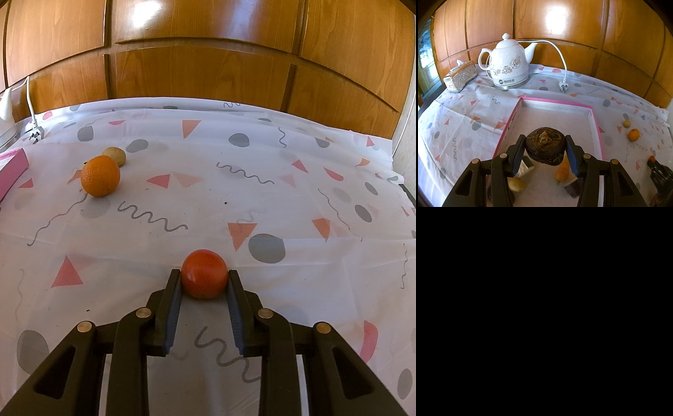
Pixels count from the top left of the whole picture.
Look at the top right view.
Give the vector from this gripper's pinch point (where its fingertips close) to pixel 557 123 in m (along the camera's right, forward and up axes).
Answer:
(0.030, 0.092, 0.005)

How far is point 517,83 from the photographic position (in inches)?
12.86

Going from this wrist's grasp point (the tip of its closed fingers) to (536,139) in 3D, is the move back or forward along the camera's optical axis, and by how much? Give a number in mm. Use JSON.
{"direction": "back", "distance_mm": 29}

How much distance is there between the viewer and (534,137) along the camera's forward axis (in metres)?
0.103

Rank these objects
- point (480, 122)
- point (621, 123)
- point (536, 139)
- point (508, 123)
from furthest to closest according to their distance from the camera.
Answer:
point (621, 123)
point (480, 122)
point (508, 123)
point (536, 139)

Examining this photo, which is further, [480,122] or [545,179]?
[480,122]

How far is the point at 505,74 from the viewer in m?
0.283

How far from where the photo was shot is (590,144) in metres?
0.185

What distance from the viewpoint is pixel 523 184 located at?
4.59 inches

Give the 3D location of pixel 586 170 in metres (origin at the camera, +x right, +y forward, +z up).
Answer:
(0.032, 0.060, -0.046)

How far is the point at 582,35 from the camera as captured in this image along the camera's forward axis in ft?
0.919

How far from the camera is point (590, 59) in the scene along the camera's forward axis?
346mm

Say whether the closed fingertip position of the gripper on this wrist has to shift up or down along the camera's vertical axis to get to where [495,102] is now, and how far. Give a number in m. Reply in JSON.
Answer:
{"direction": "up", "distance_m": 0.059}

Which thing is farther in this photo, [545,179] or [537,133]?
[545,179]

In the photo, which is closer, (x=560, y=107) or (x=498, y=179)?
(x=498, y=179)

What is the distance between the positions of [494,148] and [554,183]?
0.440ft

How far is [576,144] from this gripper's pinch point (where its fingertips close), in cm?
9.3

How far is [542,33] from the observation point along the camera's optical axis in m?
0.311

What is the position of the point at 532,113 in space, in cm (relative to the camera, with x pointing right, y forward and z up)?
(-3.1, 24.0, -0.6)

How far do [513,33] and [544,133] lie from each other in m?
0.465

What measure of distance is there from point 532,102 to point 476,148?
176mm

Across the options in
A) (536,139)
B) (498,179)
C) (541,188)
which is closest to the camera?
(498,179)

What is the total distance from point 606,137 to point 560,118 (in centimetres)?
12.9

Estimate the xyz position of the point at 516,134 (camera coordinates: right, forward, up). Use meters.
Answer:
(-0.059, 0.195, -0.050)

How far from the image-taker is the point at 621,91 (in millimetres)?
365

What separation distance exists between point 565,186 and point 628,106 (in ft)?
1.146

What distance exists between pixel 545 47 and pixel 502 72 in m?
0.218
